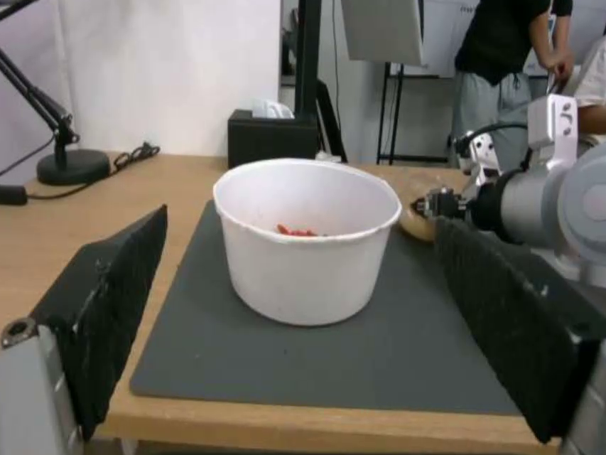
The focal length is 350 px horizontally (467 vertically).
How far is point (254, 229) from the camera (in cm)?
34.2
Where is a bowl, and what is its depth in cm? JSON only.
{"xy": [305, 248], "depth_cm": 33.4}
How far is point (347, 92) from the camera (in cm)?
291.9
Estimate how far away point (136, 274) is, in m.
0.115
